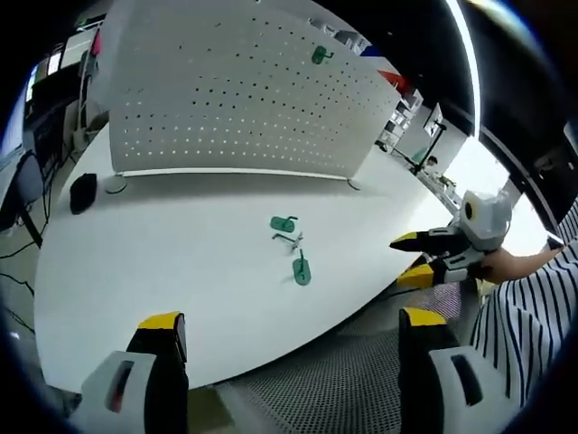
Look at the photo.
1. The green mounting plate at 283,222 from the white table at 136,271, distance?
approximately 26.0 centimetres
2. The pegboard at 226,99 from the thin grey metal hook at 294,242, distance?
approximately 29.1 centimetres
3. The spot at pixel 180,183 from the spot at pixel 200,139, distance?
approximately 9.6 centimetres
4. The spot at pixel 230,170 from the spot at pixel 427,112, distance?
approximately 577.2 centimetres
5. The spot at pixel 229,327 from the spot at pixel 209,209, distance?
approximately 20.3 centimetres
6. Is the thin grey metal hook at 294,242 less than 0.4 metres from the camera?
yes
